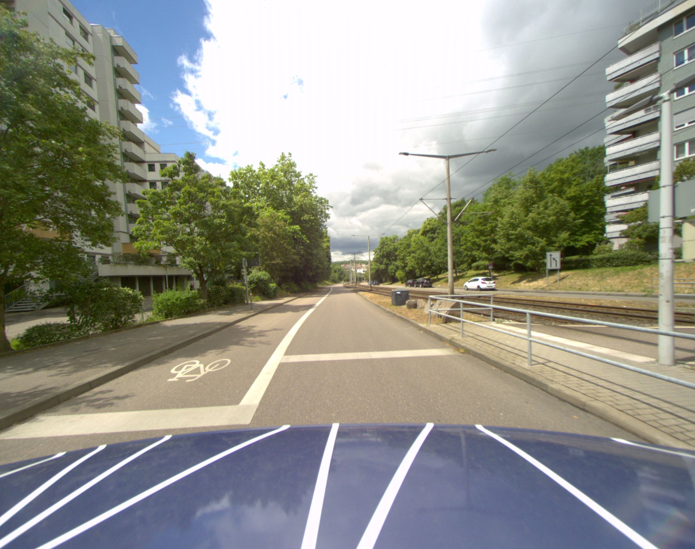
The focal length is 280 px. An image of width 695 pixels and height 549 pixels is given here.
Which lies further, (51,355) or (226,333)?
(226,333)

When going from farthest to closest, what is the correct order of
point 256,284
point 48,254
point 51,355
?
point 256,284, point 48,254, point 51,355

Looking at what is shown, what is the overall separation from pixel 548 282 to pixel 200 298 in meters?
29.5

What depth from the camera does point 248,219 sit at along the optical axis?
17.3 meters

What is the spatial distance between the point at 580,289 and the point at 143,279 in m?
41.5

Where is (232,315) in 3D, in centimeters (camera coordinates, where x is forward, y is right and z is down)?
(1384, -588, 207)

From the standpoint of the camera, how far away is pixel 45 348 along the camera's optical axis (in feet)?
22.4

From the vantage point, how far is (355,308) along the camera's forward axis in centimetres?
1683

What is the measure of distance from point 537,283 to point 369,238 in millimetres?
30011

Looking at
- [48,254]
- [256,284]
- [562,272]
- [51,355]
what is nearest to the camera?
[51,355]

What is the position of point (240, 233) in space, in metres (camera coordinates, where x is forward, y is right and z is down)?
(16.90, -6.61, -2.46)

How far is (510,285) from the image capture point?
30.9 metres

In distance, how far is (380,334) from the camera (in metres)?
8.59

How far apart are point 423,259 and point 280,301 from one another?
122 feet

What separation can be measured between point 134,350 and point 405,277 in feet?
226

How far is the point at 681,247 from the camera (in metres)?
4.26

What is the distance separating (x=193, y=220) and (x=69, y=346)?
1035cm

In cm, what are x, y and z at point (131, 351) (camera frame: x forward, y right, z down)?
(659, -536, 190)

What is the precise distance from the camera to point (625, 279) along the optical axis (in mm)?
20705

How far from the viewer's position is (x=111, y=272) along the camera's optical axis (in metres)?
24.0

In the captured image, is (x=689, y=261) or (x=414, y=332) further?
(x=414, y=332)

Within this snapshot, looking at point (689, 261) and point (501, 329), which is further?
point (501, 329)

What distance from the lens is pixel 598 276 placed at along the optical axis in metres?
23.1
